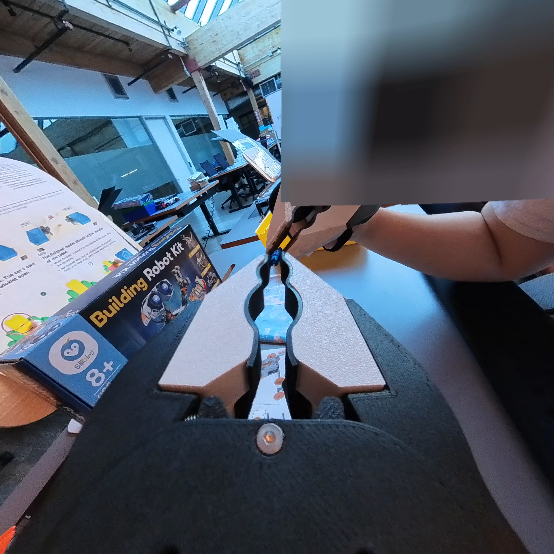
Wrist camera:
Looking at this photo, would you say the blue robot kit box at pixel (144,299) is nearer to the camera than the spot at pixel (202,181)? Yes.
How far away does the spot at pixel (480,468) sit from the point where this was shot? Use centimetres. Looks like 21.5 centimetres.
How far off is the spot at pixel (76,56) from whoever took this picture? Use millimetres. I'd say 4185 millimetres.
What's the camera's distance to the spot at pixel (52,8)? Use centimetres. The spot at pixel (52,8) sits about 322.6 centimetres away.
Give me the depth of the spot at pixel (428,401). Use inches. Maybe 2.4 inches.
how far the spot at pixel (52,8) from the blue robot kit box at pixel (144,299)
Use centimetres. Around 556.5 centimetres.
